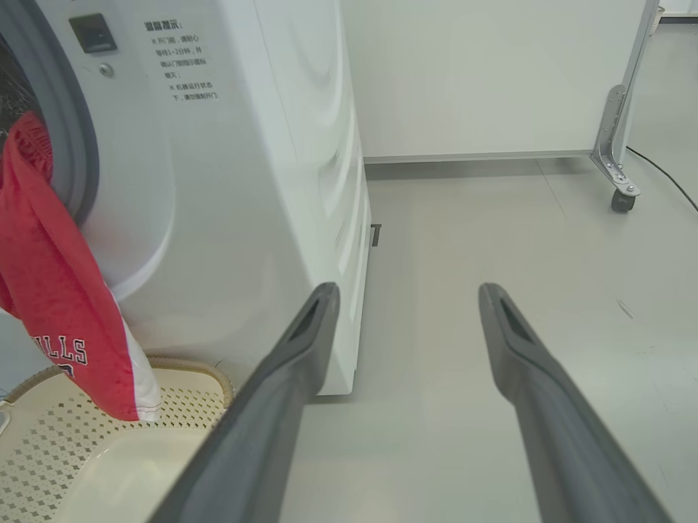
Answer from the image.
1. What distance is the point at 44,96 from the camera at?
It's roughly 10.8 inches from the lens.
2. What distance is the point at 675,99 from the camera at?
It's roughly 49.0 inches from the lens.
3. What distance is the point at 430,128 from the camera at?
It's roughly 35.0 inches from the lens.
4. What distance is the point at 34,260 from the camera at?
It's roughly 12.9 inches from the lens.
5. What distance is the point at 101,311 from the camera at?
It's roughly 13.9 inches from the lens.
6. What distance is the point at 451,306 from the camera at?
It's roughly 25.2 inches from the lens.
